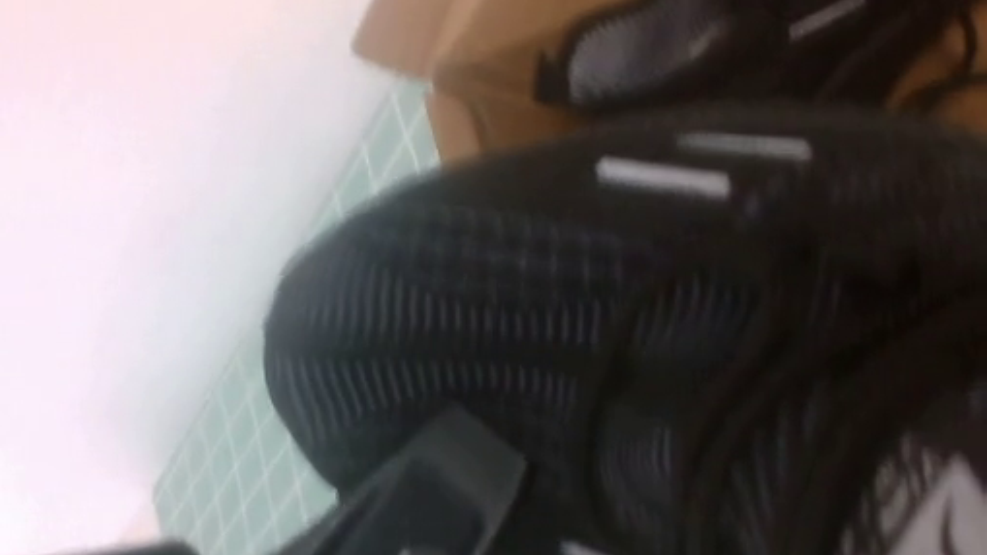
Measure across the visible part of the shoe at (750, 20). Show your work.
Actual size ≈ 14.7 cm
Edge pixels: (578, 26), (956, 13)
Size in the image = √((956 - 578)² + (26 - 13)²) = 378 px
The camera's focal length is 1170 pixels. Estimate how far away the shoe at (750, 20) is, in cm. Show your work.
Distance = focal length × actual size / size in the image = 1170 × 14.7 / 378 = 45.5 cm
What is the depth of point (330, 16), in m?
0.73
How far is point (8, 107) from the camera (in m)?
0.72
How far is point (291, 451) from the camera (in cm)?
95.8
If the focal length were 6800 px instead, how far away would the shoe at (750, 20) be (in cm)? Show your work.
Distance = focal length × actual size / size in the image = 6800 × 14.7 / 378 = 264.4 cm
